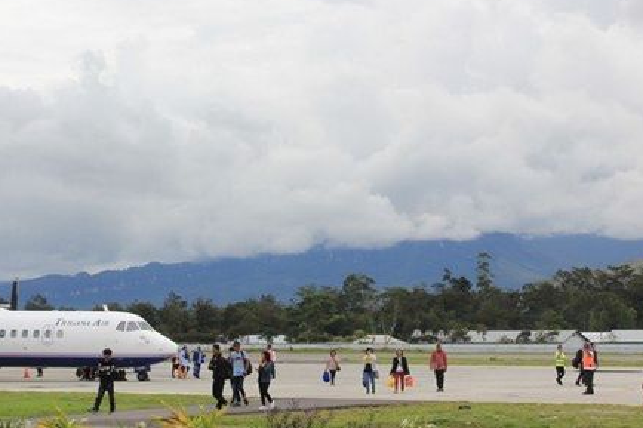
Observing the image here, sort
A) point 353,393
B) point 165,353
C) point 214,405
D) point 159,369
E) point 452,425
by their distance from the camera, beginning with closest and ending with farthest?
point 452,425 → point 214,405 → point 353,393 → point 165,353 → point 159,369

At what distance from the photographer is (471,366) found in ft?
239

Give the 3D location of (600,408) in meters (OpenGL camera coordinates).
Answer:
(6.12, -4.26, -29.95)

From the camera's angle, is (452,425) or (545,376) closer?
(452,425)

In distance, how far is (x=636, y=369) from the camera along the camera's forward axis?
6407cm

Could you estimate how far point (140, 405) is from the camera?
35.2m

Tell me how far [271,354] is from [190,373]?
34.1 m

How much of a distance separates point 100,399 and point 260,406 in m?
4.58

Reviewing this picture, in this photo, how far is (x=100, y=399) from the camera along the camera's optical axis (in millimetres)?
32002

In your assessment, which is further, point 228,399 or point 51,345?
point 51,345

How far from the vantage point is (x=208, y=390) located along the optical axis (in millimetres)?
44740

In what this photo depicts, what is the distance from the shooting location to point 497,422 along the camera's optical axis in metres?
27.0

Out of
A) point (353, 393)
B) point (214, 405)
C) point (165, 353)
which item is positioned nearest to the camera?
point (214, 405)

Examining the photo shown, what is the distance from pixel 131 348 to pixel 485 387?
14.4 m

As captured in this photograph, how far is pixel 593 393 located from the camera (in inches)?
1549

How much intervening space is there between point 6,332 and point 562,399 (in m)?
25.8

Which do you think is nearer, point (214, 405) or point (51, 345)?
point (214, 405)

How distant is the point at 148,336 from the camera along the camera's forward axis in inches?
2039

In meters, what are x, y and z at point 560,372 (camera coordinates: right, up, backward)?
(8.22, -5.45, -46.91)

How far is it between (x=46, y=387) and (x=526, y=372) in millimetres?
24006

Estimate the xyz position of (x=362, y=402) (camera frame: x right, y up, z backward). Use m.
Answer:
(1.04, -4.79, -34.63)

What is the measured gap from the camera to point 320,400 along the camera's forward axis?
36.4 m

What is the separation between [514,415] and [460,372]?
34.4 metres
